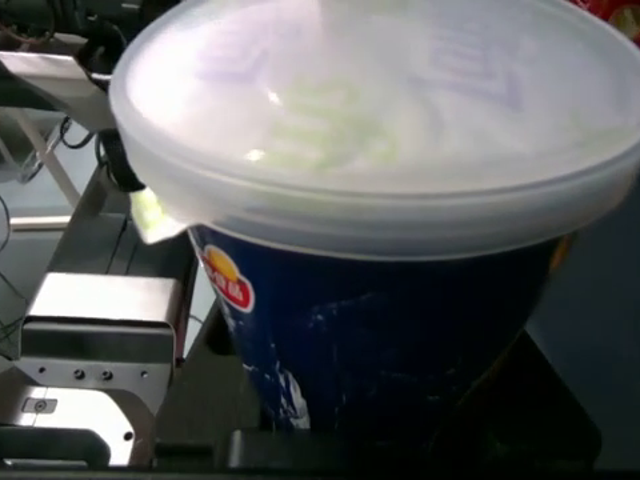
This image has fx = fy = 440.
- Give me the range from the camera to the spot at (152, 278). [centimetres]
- Estimated at 43.5 centimetres.
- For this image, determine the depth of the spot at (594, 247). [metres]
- Roughly 0.367 metres from the viewpoint.
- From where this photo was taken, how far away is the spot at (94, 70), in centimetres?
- Estimated at 37.7 centimetres.
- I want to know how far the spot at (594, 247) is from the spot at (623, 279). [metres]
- That's roughly 0.034 metres.
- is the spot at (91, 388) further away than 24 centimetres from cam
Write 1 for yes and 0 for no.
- 1
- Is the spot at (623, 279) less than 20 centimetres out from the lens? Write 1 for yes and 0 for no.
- 0
